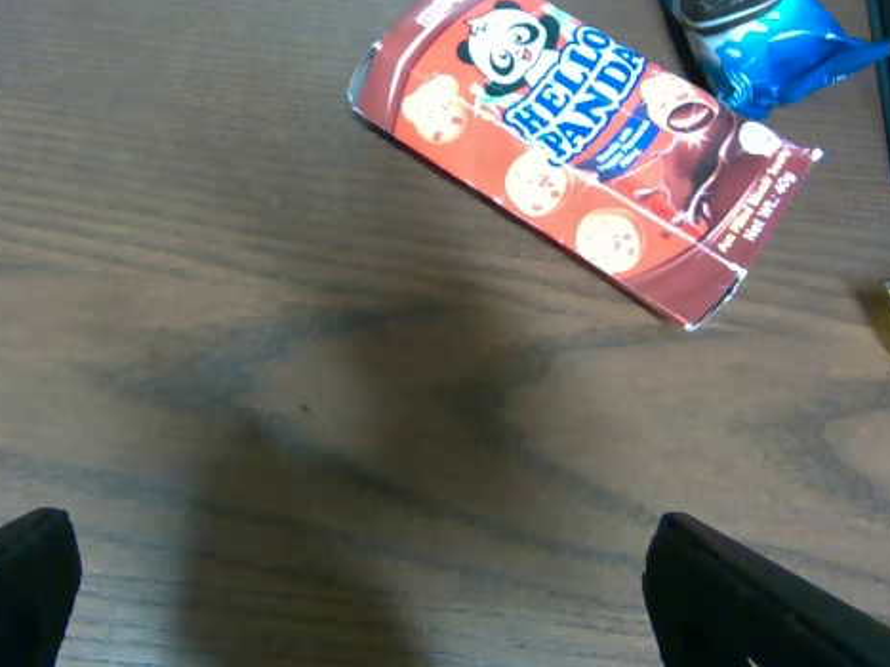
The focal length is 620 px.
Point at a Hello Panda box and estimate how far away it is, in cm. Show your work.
Location: (643, 174)
Opposite edges: (398, 21), (761, 245)
Apparent size = √((761 - 398)² + (245 - 21)²) = 427 px
Physical size ≈ 13.7 cm
Depth = focal length · physical size / apparent size = 620 · 13.7 / 427 = 19.9 cm
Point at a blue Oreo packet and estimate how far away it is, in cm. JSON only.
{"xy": [774, 48], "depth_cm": 22.3}
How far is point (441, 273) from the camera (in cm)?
22.2
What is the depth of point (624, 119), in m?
0.200
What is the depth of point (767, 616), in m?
0.067
